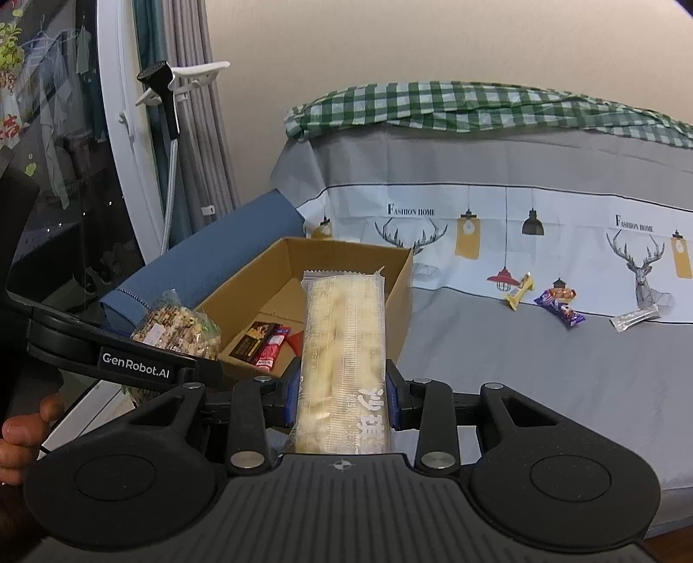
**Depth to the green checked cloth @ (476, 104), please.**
About 68.2 cm

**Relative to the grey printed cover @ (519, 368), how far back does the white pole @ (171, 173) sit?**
About 39.1 cm

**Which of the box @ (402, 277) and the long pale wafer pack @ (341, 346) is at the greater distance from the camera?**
The box

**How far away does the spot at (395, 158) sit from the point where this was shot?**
About 80.3 cm

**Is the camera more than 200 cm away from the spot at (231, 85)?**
No

